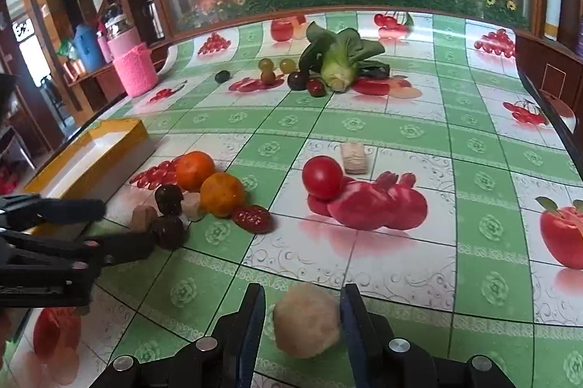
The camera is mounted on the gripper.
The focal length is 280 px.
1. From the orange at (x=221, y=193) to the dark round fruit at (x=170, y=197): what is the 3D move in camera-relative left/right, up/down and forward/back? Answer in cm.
4.8cm to the left; 0.1cm down; 1.7cm forward
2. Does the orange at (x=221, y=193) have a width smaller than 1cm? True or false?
false
